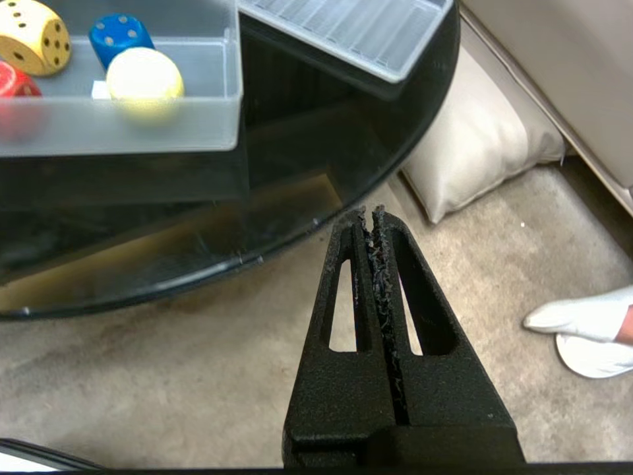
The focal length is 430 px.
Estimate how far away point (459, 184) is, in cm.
81.8
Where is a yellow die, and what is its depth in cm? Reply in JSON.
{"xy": [26, 28], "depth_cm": 36.8}
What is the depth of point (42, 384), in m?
0.66
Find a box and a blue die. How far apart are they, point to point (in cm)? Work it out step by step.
Box: pixel (84, 127), depth ≈ 33.8 cm
Blue die: pixel (119, 31), depth ≈ 37.1 cm
Gap in the image plane ≈ 9.2 cm
Depth gap = 37.1 - 33.8 = 3.3 cm
Distance = √(gap in the image plane² + depth gap²) = √(9.2² + 3.3²) = 9.8 cm
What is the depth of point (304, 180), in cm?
40.1
